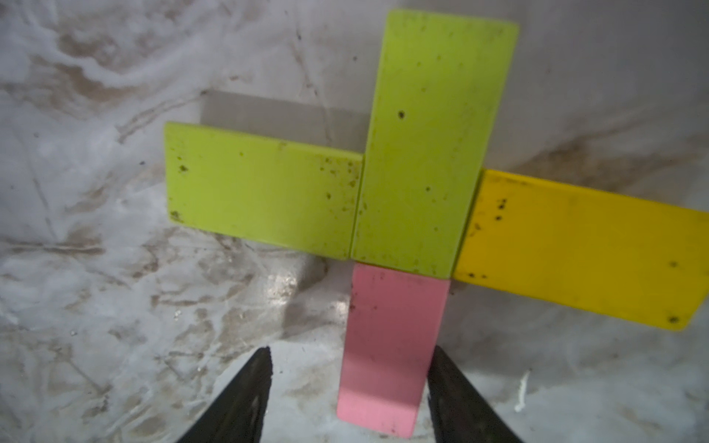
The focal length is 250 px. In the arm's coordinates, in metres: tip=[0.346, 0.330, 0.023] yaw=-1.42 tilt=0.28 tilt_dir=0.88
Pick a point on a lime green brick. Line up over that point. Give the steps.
Lime green brick: at (257, 188)
Spot straight below the gripper: (351, 361)
Gap right in the picture ≈ -0.025 m
Gap up in the picture ≈ 0.063 m
Picture right, in the arm's axes = (cos(yaw), sin(yaw)) = (cos(-1.42), sin(-1.42)) = (0.150, -0.989)
Picture up, in the arm's axes = (-sin(yaw), cos(yaw)) = (0.989, 0.150)
Move = gap right · picture right + gap up · picture up = -0.025 · (0.150, -0.989) + 0.063 · (0.989, 0.150) = (0.059, 0.034) m
New position = tip + move = (0.346, 0.330) + (0.059, 0.034) = (0.405, 0.364) m
Length of the move = √(0.059² + 0.034²) = 0.068 m
Lined up already (within 0.02 m)? 0.068 ≥ 0.02, so no
